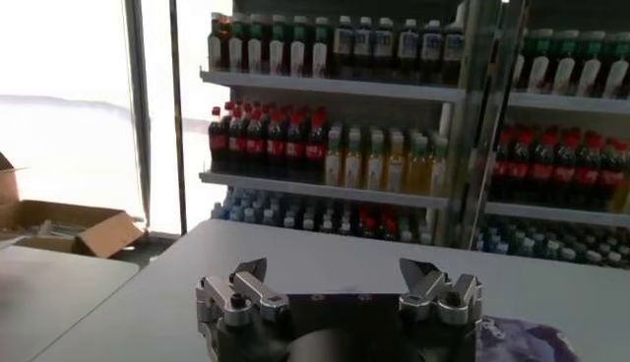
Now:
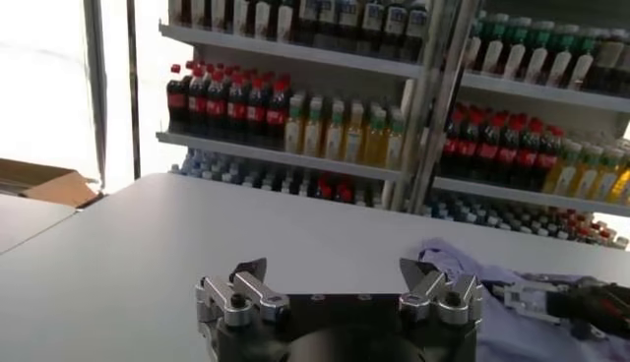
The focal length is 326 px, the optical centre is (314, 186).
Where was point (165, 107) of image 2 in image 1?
[208, 149]
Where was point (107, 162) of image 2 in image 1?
[152, 202]
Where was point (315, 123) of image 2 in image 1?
[355, 154]
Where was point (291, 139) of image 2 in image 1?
[332, 171]
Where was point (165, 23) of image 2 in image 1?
[206, 69]
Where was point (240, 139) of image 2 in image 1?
[280, 174]
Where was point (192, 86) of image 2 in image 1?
[232, 126]
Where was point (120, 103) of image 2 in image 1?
[163, 145]
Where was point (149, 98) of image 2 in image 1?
[189, 139]
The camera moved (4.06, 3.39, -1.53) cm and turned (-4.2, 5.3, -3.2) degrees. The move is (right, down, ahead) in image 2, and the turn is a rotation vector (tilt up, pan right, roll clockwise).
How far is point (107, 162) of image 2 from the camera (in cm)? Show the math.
In image 1: (152, 202)
Lens distortion: small
With the camera's turn undone = (152, 202) rotated by (4.2, -5.3, 3.2) degrees = (112, 168)
Disparity in y = 168 - 162 = 6 px, too small to triangulate
Estimated depth ≈ 196.5 cm
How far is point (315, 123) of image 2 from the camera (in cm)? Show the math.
In image 1: (355, 154)
Lens distortion: small
With the camera's turn undone = (355, 154) rotated by (4.2, -5.3, 3.2) degrees = (327, 132)
Disparity in x = 327 - 315 = 12 px
Pixels from centre = 327 - 314 = 13 px
Depth = (focal length × move right - pixels from centre × move ahead) / disparity = (326 × 4.06 - 13 × (-1.53)) / 12 = (1323.56 - (-19.89)) / 12 = 1343.45 / 12 = 112.0 cm
